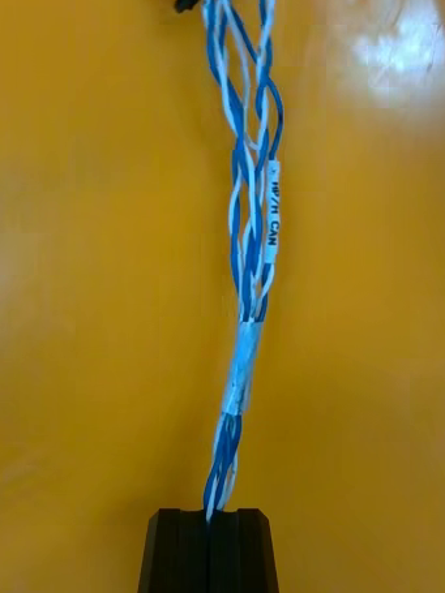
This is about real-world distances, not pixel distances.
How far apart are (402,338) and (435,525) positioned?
0.156 ft

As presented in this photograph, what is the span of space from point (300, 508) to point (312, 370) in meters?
0.033

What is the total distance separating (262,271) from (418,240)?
3.6 cm

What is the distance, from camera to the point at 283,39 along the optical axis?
107 mm

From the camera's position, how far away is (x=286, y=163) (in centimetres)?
11.1

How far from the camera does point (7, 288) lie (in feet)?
0.363

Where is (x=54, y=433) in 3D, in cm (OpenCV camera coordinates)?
(-3.8, 3.1, 11.6)

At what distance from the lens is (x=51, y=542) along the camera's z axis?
12.0 cm

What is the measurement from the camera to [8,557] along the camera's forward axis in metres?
0.120

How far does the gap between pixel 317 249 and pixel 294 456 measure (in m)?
0.048

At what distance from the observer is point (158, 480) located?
0.119 m

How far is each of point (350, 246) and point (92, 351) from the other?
0.202 feet

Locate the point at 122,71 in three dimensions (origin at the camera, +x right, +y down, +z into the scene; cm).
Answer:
(-2.1, -4.7, 10.6)

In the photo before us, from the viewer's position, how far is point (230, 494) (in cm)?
12.1

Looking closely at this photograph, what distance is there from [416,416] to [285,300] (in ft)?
0.137

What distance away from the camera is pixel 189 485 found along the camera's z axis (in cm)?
12.0

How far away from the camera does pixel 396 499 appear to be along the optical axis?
12.4 cm

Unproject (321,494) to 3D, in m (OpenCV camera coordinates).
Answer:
(0.023, 0.046, 0.123)
